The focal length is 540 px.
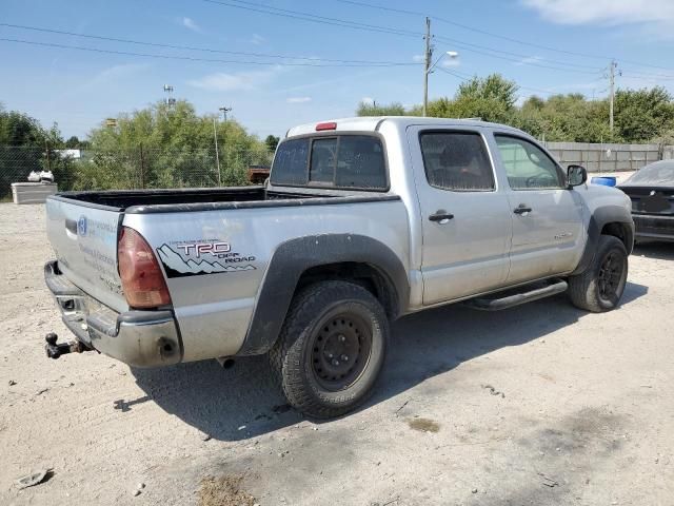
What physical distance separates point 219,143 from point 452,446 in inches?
945

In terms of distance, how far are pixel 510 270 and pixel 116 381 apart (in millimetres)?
3265

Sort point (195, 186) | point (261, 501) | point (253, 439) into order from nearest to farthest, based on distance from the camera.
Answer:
point (261, 501) → point (253, 439) → point (195, 186)

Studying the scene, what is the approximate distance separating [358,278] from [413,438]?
3.67ft

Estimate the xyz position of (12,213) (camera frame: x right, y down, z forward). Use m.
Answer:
(-8.92, -1.08, 14.88)

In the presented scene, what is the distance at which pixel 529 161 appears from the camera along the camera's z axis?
495 cm

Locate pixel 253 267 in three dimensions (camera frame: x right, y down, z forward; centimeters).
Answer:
(-47, 8, 303)

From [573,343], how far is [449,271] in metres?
1.70

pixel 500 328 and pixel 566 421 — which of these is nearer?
pixel 566 421

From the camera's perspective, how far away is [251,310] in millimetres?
3074

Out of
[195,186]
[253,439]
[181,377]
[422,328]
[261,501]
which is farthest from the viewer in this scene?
[195,186]

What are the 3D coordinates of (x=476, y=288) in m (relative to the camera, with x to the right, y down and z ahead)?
(1.13, 0.29, 4.39)

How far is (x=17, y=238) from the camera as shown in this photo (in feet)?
33.7

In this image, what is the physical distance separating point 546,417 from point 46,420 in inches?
127

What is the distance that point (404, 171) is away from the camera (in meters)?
3.82

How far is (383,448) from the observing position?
10.5 ft

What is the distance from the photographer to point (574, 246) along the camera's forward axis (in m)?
5.20

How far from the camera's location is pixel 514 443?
3258 millimetres

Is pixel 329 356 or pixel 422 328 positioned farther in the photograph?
pixel 422 328

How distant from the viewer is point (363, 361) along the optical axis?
3709mm

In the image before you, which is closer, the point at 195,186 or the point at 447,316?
the point at 447,316

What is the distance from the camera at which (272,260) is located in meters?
3.08

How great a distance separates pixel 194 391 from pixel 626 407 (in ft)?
9.90
